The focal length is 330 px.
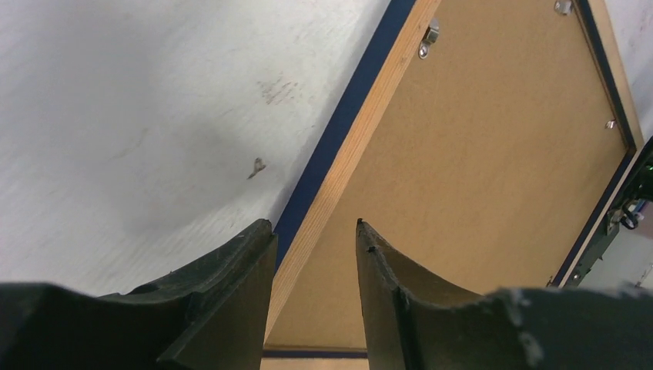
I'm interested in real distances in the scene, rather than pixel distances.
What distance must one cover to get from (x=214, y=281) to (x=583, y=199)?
0.483m

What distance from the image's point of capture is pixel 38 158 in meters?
0.118

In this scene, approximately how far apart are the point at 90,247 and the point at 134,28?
0.292 ft

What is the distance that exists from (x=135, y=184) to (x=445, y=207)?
0.208m

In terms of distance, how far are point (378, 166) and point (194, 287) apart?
0.145m

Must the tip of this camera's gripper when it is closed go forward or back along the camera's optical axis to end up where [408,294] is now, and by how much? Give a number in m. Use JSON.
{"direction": "back", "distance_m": 0.081}

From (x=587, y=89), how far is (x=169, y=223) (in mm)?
376

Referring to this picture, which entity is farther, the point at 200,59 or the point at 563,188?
the point at 563,188

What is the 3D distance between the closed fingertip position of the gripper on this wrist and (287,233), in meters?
0.033

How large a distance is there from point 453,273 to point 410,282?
0.802 feet

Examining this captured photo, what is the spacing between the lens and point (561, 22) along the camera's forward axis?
9.94 inches

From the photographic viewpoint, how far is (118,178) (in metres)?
0.134

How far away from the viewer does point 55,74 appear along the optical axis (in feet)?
0.370

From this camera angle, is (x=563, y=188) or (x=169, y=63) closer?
(x=169, y=63)

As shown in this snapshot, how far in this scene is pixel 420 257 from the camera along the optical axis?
25.9 cm

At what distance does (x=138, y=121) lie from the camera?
13.1cm

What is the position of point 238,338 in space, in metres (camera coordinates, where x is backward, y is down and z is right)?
(-0.091, 0.041, -0.024)

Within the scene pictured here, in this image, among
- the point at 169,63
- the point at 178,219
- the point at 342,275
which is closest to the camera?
the point at 169,63

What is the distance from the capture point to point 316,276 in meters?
0.205

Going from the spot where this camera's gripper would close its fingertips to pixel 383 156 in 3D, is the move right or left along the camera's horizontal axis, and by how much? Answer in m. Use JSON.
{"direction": "right", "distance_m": 0.041}

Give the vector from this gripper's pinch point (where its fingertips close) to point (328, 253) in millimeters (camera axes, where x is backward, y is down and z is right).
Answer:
(-55, 23, 7)

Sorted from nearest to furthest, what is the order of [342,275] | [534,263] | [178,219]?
[178,219]
[342,275]
[534,263]

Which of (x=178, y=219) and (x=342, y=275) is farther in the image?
(x=342, y=275)

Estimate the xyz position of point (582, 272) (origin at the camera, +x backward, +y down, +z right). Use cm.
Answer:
(-51.7, 13.0, 40.5)

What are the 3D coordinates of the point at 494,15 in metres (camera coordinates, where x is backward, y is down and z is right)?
(-0.210, -0.111, 0.109)

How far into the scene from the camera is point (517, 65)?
0.241 metres

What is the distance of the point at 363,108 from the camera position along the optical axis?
0.562 feet
